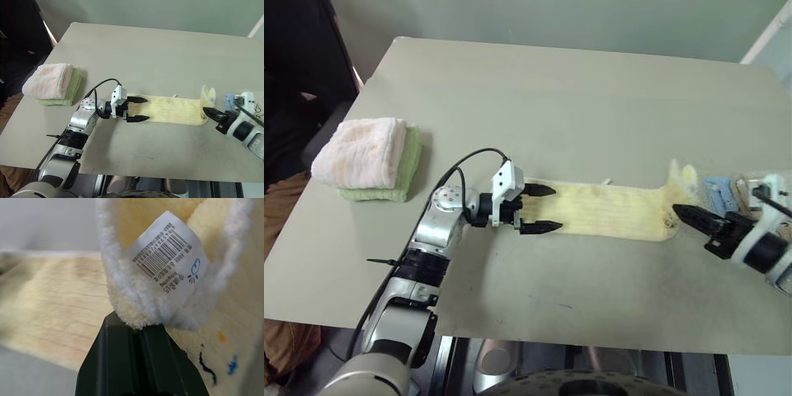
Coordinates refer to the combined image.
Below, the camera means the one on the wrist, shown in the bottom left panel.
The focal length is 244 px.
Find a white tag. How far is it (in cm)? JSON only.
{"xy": [165, 248], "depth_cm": 8.8}
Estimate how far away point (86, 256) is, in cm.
24.3
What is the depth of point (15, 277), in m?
0.28
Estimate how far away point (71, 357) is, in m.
0.20
